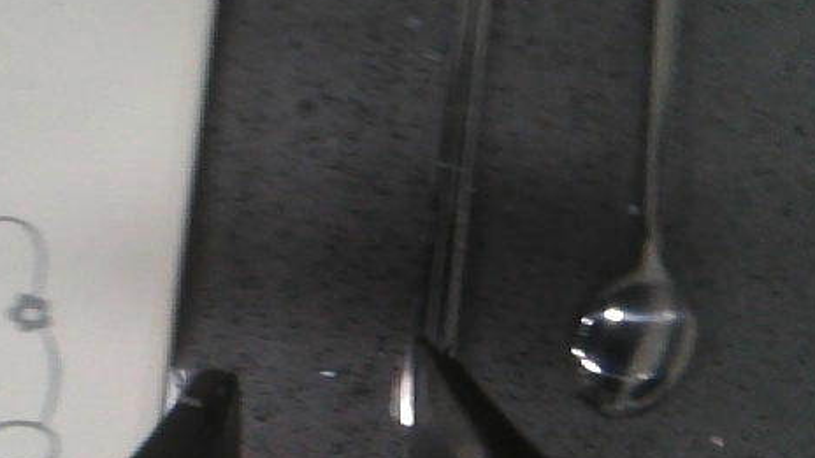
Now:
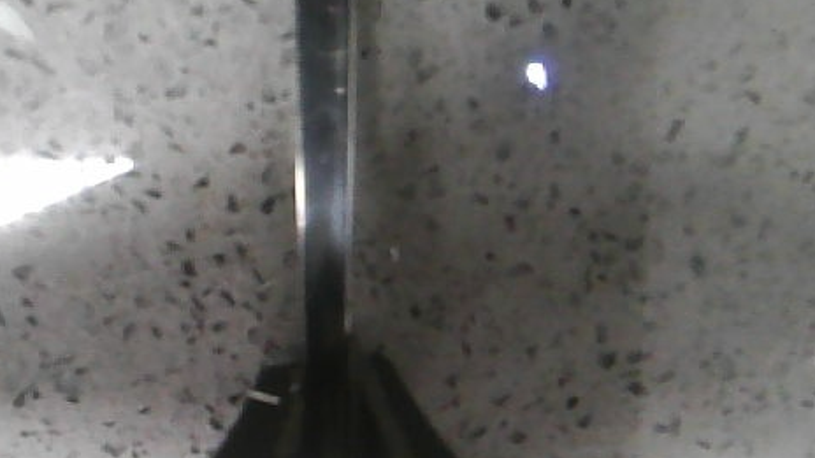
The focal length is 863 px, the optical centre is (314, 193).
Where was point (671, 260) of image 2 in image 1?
[783, 127]
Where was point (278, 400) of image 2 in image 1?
on the gripper
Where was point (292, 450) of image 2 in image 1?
on the gripper
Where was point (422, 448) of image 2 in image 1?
on the gripper
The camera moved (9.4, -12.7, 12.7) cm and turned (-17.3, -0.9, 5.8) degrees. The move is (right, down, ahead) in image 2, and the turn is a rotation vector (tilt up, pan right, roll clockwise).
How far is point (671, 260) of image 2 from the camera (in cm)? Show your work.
In image 1: (783, 127)
Lens distortion: small
Without the rotation = (783, 127) rotated by (17.3, 0.9, -5.8) degrees = (817, -206)
Disparity in y = -206 - 260 = -466 px
Pixels from centre = -206 - 193 = -399 px
Depth = (focal length * move down - pixels from centre * move ahead) / disparity = (863 * (-12.7) - (-399) * 12.7) / (-466) = (-10960.1 - (-5067.3)) / (-466) = -5892.8 / (-466) = 12.6 cm
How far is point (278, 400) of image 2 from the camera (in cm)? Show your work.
In image 1: it moves with the camera, so can't triangulate
Estimated depth ≈ 10.1 cm
